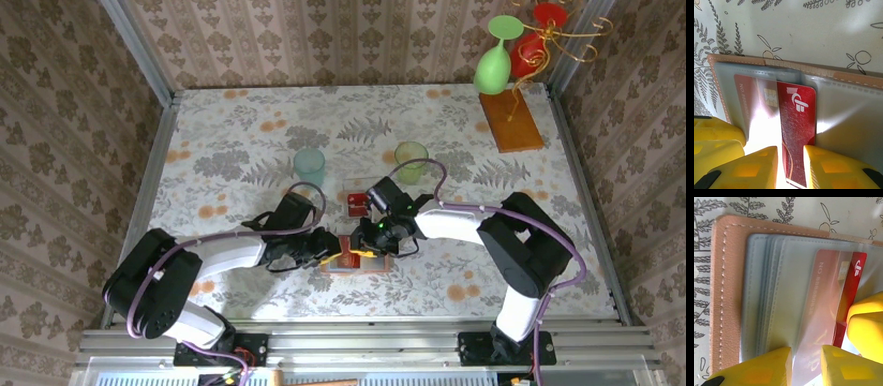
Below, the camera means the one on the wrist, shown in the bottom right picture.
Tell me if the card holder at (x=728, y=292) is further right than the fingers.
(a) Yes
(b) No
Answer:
(b) No
